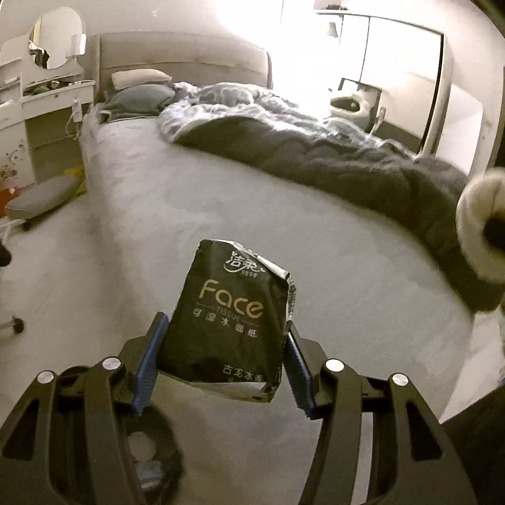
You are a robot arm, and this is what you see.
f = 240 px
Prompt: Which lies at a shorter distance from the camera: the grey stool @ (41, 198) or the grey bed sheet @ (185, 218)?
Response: The grey bed sheet.

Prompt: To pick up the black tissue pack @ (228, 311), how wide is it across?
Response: 2in.

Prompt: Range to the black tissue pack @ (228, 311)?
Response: 4in.

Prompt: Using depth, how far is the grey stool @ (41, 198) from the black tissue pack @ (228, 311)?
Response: 52in.

